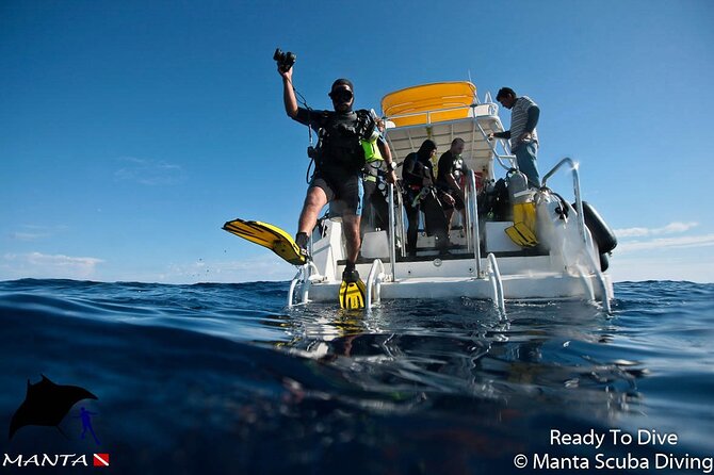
Which sits in front relative to the camera, the scuba diver located at (336, 172) or the point at (529, 113)?
The scuba diver located at (336, 172)
how much behind the point at (336, 169) is the point at (463, 267)
About 0.92 metres
Depth check: which is nearer the camera, the point at (459, 263) or the diver's wetsuit located at (338, 159)?
The diver's wetsuit located at (338, 159)
For the log: distance between the diver's wetsuit located at (338, 159) and the scuba diver located at (336, 172)?
About 0.11 metres
